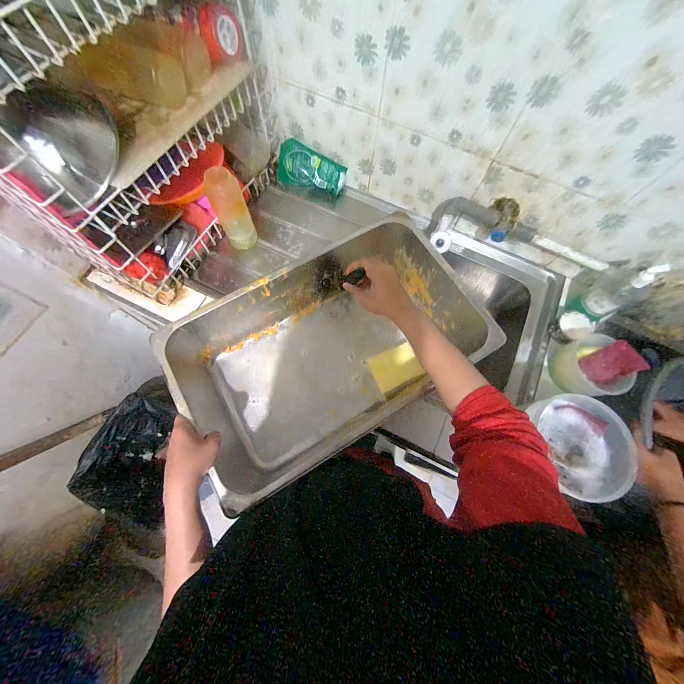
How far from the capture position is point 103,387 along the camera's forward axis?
3.012 feet

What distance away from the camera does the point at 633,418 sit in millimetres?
592

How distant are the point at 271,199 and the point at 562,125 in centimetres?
65.5

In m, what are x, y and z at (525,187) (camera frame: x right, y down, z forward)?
(0.384, -0.324, 0.604)

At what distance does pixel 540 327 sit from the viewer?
2.306 feet

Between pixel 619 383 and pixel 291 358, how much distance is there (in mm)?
680

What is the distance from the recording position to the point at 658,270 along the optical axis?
1.743ft

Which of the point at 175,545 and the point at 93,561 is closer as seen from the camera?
the point at 175,545

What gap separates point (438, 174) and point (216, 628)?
89.8cm

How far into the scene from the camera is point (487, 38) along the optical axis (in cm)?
43.5

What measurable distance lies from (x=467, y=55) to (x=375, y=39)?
160mm

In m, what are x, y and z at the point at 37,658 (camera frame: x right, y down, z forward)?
(-0.922, 0.959, 0.872)

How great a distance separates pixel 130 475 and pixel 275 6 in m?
1.351

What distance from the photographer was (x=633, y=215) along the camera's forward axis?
22.08 inches

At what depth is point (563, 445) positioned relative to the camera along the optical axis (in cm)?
52.4

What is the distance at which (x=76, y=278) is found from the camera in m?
0.707

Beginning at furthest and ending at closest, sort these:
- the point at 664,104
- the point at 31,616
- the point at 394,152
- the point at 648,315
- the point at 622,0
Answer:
the point at 31,616 → the point at 648,315 → the point at 394,152 → the point at 664,104 → the point at 622,0

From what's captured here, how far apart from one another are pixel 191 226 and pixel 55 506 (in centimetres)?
99.0

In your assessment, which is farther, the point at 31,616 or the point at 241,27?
the point at 31,616

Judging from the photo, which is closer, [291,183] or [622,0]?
[622,0]

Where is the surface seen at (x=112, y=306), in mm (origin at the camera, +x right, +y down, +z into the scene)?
(-662, -103, 832)

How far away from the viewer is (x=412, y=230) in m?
0.560

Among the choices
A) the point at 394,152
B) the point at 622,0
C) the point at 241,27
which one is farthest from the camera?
the point at 394,152
